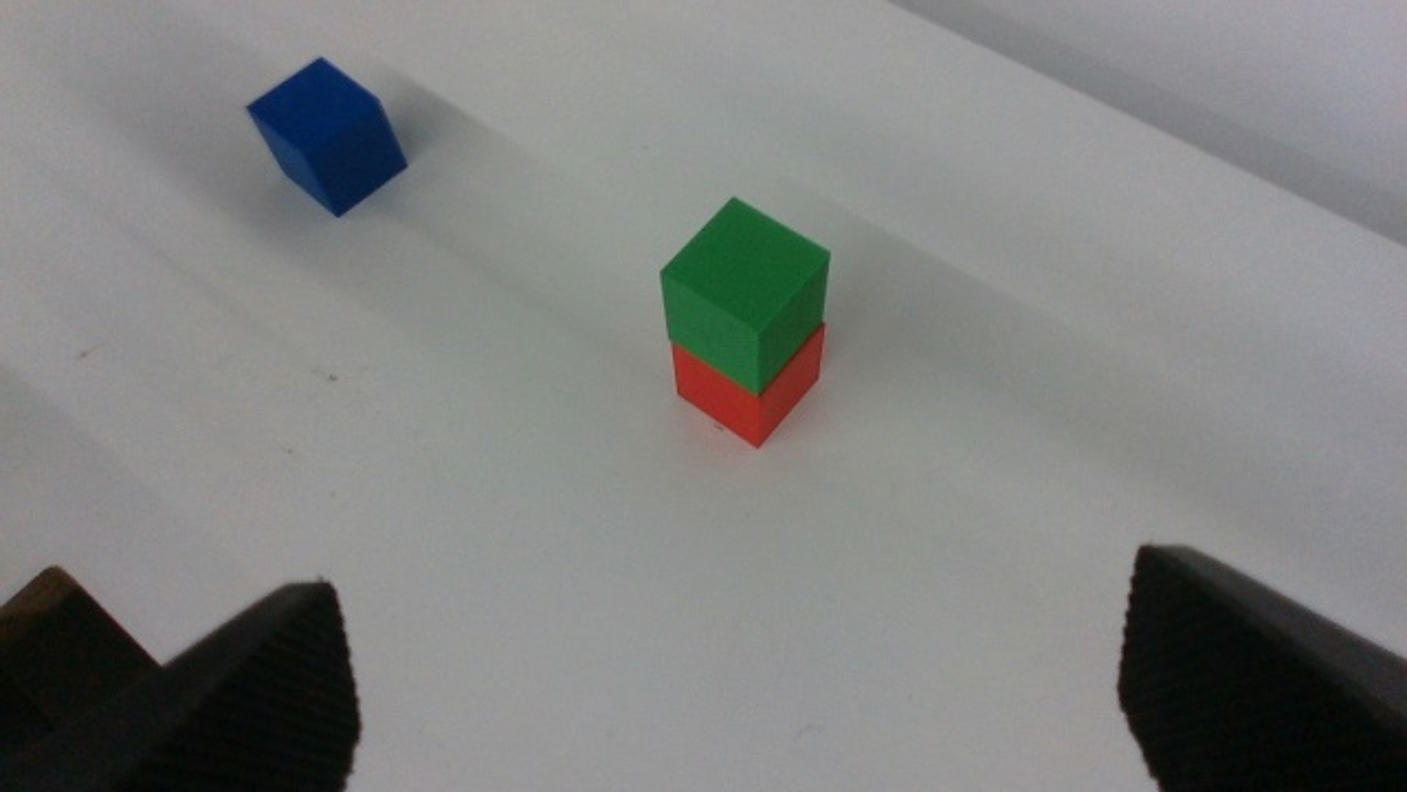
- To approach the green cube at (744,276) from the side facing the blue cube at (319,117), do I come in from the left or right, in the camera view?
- Left.
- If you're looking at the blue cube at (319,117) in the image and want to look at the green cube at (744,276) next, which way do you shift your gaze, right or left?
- Right.
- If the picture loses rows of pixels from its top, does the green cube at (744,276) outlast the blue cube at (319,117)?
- Yes.
